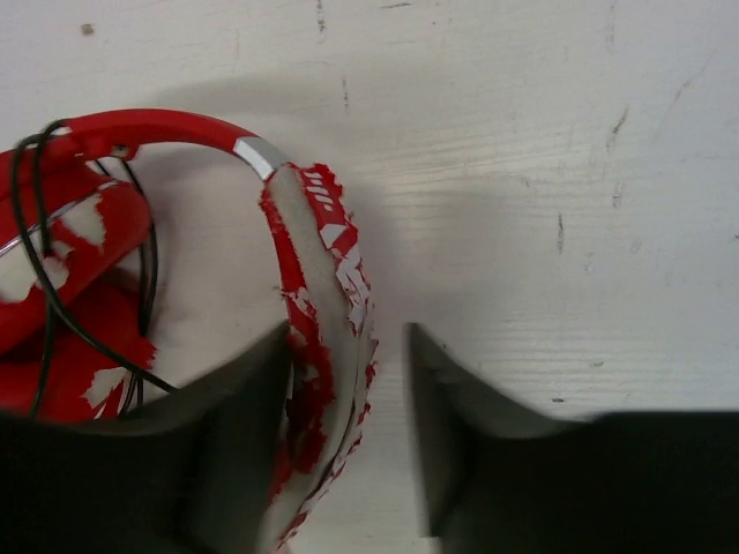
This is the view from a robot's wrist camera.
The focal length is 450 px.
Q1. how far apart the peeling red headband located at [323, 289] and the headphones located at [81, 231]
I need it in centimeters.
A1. Approximately 9.9 centimetres

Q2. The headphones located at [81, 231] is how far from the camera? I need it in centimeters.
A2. Approximately 16.3 centimetres

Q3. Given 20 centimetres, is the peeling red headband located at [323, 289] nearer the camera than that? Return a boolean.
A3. True

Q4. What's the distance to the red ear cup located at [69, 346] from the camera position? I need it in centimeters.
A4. Approximately 17.7 centimetres

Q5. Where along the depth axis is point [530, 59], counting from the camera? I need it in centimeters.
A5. Approximately 17.0 centimetres

